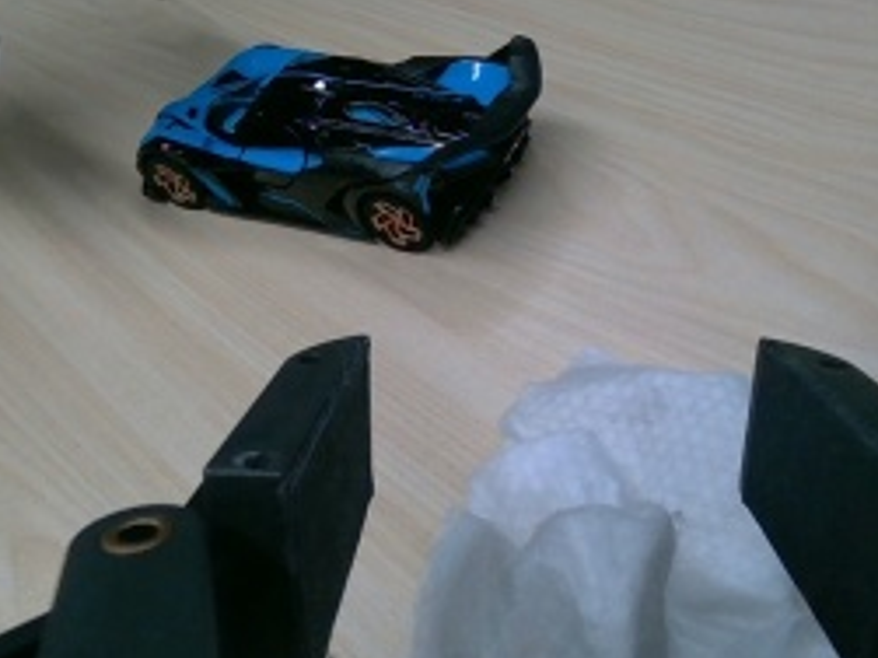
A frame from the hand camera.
Would turning the camera right reduce the error in centring the white tissue? -> Yes
If a robot that mixes up left and right were told to grab the one on the right in this view, which of the car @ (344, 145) or the white tissue would it grab? -> The car
Suppose a laser rangefinder on the camera measures both. Which reflection returns later, the white tissue or the car? -> The car
To drag a selection box from the center of the car to the center of the white tissue in top-origin pixel coordinates, would the y displacement be positive or negative? -> Positive
